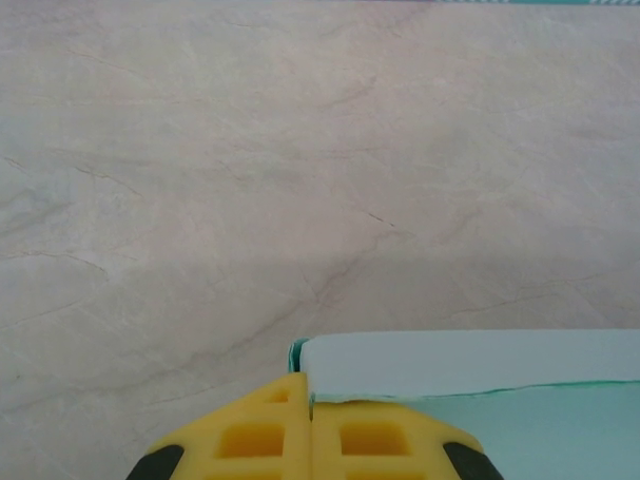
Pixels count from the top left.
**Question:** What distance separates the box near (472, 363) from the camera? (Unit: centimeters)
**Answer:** Roughly 9.8 centimeters.

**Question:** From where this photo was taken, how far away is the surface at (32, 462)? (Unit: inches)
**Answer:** Somewhere near 6.8 inches.

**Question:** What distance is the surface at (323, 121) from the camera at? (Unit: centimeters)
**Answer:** Around 30.4 centimeters.

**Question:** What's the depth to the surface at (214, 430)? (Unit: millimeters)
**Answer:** Roughly 67 millimeters from the viewpoint.

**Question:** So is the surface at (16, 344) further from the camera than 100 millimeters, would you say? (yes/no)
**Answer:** yes

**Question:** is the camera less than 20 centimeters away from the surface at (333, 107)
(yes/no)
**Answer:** no

